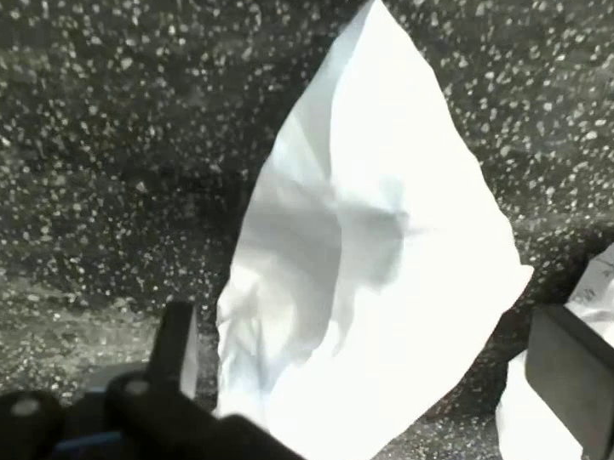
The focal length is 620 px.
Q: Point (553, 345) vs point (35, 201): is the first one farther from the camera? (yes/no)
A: No.
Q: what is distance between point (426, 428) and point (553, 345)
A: Approx. 160 millimeters.
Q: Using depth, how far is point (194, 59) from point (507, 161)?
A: Approx. 108 millimeters.
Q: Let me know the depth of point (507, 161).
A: Approx. 214 millimeters.
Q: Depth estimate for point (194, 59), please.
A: Approx. 177 millimeters.
